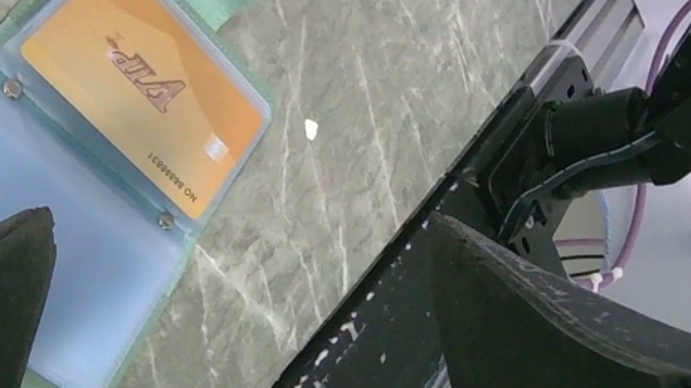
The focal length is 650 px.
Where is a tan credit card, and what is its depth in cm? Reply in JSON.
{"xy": [114, 51], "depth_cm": 22.5}
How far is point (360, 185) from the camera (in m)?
0.322
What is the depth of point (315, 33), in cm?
32.1
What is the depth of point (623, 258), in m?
0.489
